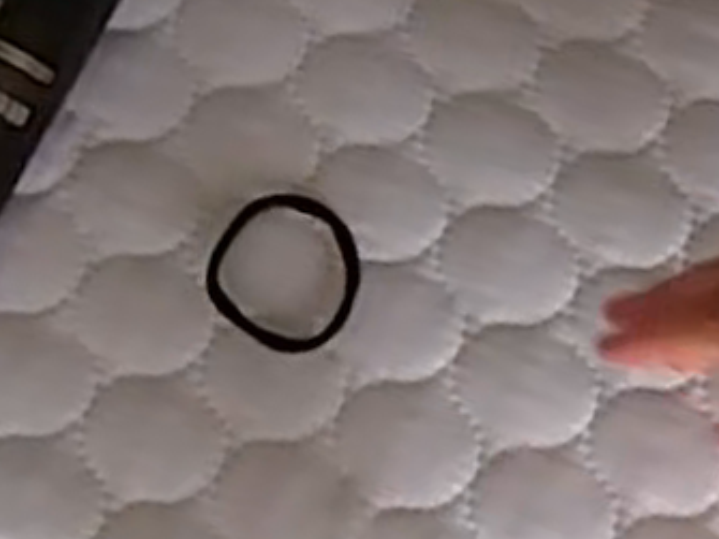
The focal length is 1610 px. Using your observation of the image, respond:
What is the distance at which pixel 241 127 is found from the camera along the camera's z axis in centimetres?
50.1

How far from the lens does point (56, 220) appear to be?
496mm

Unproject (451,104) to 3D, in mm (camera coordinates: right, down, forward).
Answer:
(29, -51, 499)

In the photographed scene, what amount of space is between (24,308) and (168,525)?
81mm

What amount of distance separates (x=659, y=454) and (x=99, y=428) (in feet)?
0.532

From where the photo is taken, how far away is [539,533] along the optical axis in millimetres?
452

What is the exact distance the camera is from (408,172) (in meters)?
0.493

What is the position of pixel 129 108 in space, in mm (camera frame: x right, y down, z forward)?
(-70, -49, 506)

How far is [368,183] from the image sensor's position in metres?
0.492

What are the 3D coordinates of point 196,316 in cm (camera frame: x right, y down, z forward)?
(-4.8, 1.4, 47.9)

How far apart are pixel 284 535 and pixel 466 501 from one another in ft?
0.173

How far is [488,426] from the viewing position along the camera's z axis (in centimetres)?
46.4

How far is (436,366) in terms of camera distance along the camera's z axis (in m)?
0.470

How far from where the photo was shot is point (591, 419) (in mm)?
462

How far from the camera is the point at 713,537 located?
44.9cm
